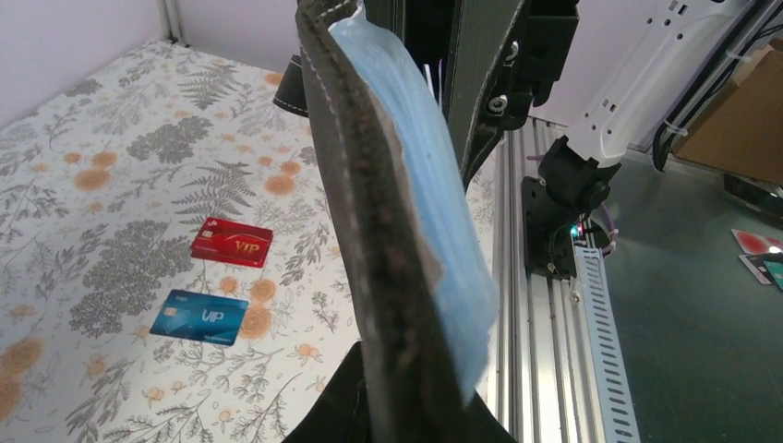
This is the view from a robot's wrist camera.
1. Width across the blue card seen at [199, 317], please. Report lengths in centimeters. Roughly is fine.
5 cm
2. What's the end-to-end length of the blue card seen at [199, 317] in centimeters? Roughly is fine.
8 cm
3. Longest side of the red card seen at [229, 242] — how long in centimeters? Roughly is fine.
9 cm
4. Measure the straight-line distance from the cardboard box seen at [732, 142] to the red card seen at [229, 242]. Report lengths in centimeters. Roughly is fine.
92 cm
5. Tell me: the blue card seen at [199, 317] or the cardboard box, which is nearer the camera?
the blue card
